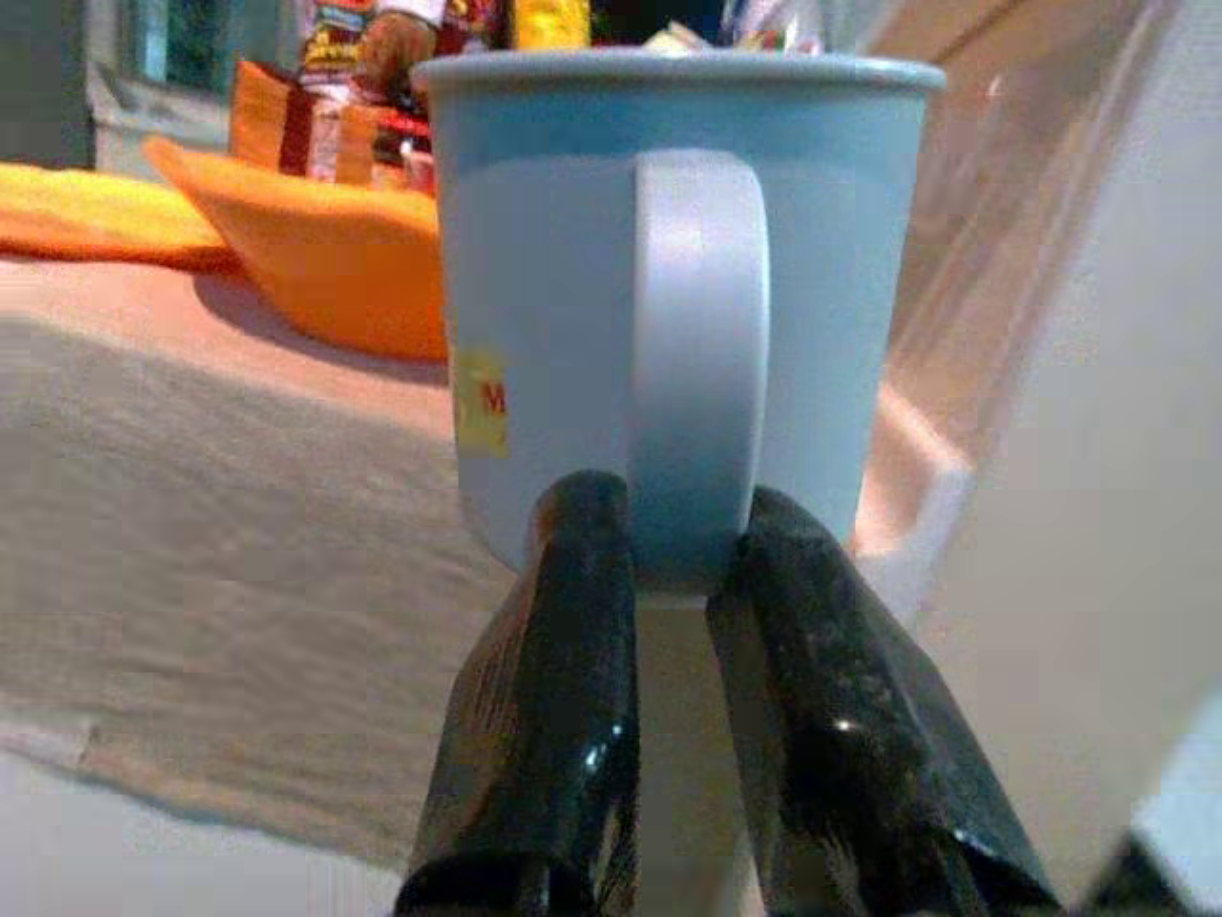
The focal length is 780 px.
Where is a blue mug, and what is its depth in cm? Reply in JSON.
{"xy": [650, 287], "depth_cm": 8.2}
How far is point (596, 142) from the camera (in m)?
0.093
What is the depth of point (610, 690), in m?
0.061
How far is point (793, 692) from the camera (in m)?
0.063
